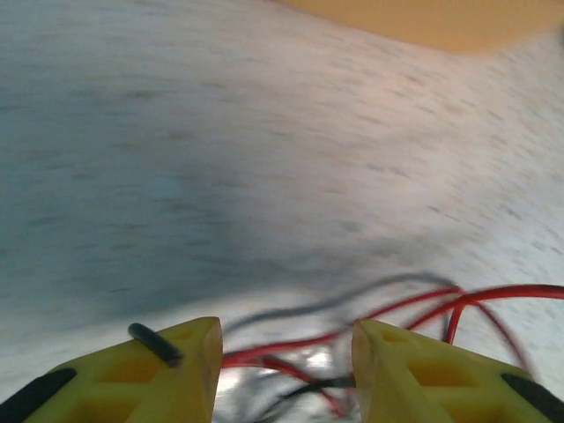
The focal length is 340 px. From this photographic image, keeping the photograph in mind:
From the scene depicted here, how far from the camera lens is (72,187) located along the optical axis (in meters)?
0.113

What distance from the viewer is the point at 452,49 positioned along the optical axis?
5.37 inches

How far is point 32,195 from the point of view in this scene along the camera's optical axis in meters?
0.110

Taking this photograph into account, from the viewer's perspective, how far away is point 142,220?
0.390 ft

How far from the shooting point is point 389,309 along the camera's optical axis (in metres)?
0.143

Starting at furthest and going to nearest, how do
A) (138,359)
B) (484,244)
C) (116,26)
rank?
(484,244), (116,26), (138,359)

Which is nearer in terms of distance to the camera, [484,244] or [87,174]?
[87,174]

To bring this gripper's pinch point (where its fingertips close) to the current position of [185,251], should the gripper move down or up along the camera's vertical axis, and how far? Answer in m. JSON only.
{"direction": "up", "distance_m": 0.020}

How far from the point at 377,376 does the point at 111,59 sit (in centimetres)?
12.3

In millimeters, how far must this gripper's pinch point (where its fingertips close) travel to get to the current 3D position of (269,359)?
45

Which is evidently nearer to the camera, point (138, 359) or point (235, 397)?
point (138, 359)

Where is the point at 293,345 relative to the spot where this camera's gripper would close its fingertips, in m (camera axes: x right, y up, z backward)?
(0.003, -0.018, -0.041)

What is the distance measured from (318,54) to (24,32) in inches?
3.88

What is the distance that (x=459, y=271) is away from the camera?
0.151m

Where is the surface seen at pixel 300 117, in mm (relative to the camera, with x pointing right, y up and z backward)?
(7, 35, -130)

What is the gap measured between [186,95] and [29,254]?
0.243 ft

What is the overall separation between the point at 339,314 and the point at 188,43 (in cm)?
11.6

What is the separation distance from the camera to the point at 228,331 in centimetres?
12.8

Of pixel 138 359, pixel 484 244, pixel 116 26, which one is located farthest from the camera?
pixel 484 244

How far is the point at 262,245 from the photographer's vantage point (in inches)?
5.08

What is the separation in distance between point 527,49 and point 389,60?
0.231 feet

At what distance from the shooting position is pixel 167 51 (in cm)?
11.8

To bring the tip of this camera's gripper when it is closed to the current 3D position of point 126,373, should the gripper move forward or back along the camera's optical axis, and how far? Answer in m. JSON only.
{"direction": "back", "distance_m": 0.023}

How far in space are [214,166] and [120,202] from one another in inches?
1.35

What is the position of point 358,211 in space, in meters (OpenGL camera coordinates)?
(0.031, 0.000, -0.138)

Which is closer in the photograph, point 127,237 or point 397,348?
point 397,348

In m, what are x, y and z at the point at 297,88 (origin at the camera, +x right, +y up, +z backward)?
(0.006, 0.046, -0.130)
